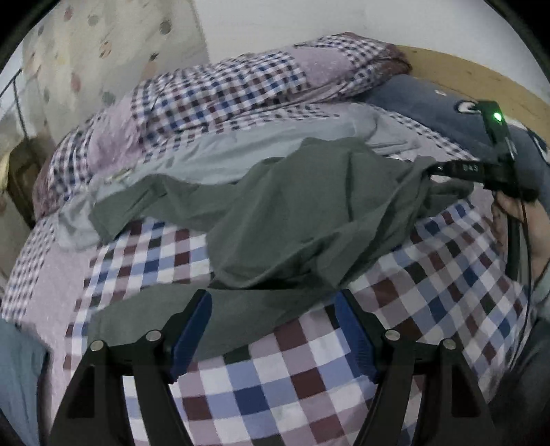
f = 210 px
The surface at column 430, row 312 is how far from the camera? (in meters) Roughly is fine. Approximately 0.16 m.
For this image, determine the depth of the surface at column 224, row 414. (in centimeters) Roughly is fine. Approximately 12 cm.
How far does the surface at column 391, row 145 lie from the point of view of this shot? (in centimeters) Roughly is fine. Approximately 46 cm.
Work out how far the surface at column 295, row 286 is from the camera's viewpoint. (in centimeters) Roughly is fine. Approximately 18 cm.
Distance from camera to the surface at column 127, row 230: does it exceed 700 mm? Nope.
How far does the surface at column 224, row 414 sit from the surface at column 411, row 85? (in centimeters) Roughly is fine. Approximately 120 cm.
